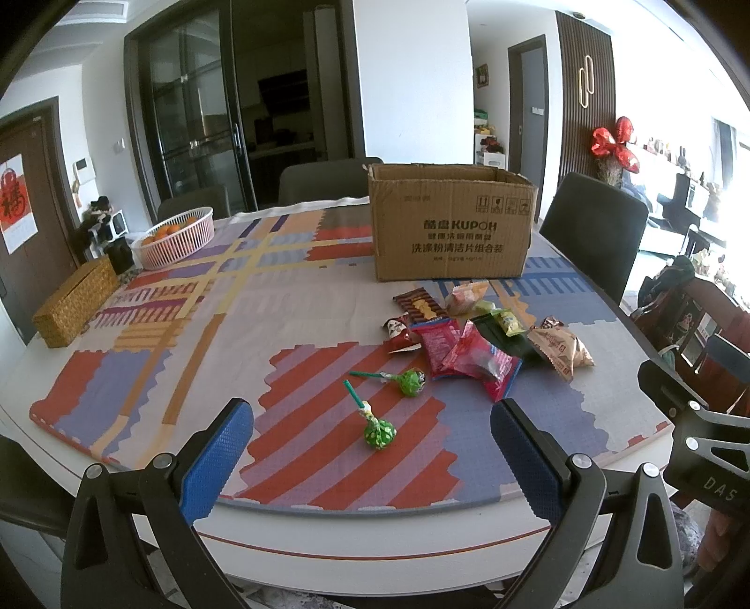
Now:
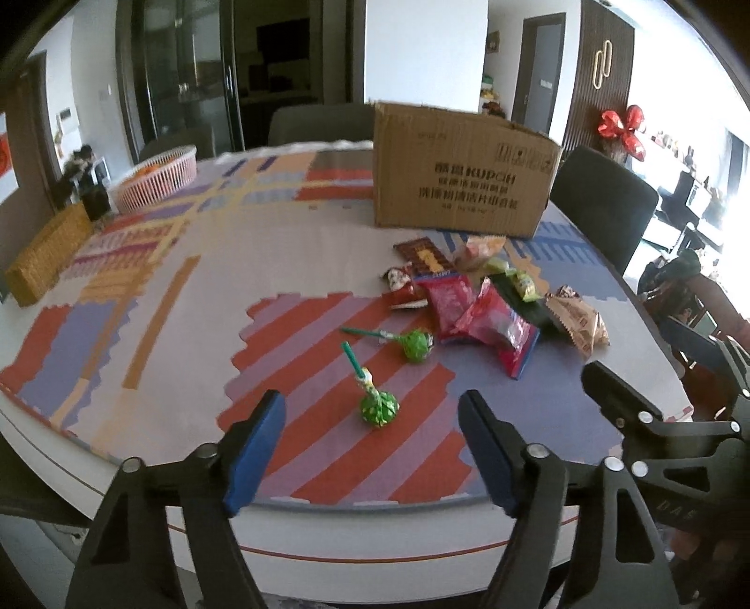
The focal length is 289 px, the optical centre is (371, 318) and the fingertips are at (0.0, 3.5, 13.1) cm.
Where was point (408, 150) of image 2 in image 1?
[398, 212]
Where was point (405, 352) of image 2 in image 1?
[401, 388]
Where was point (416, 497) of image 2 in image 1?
[411, 503]
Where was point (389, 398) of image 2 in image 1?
[386, 425]
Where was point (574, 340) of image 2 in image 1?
[554, 365]
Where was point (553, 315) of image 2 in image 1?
[534, 345]
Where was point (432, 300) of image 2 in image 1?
[425, 344]
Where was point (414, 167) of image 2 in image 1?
[405, 227]
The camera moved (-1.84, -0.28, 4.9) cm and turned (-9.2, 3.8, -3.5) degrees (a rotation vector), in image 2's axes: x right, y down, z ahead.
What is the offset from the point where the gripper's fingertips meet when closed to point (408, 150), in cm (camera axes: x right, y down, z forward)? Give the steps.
In image 1: (398, 212)
Lens distortion: too large to triangulate
Estimated depth ≈ 27.6 cm
Right of the camera ≈ 4.0 cm
Down from the camera ≈ -18.5 cm
From the fingertips = (right, down, depth) - fingertips = (4.0, -18.5, 27.6) - (0.0, 3.5, 13.1) = (4.0, -22.0, 14.5) cm
Between the fingers? no
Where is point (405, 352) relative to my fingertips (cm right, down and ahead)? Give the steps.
In image 1: (401, 388)
Lens distortion: small
Without the rotation = (401, 388) rotated by (9.2, -3.8, 3.5) degrees = (378, 341)
Shift in x = 378 - 405 = -27 px
Pixels from centre = 378 - 371 = 7 px
Depth = (focal length * move right - pixels from centre * move ahead) / shift = (289 * (-1.84) - 7 * 4.9) / (-27) = (-531.76 - 34.3) / (-27) = -566.06 / (-27) = 21.0 cm
Right of the camera = (x - centre x) * depth / focal length = (405 - 371) * 21.0 / 289 = 2.5 cm
Down from the camera = (y - centre y) * depth / focal length = (352 - 318) * 21.0 / 289 = 2.5 cm
From the fingertips = (right, down, depth) - fingertips = (2.5, 2.5, 21.0) - (0.0, 3.5, 13.1) = (2.5, -1.0, 7.9) cm
Between the fingers? no
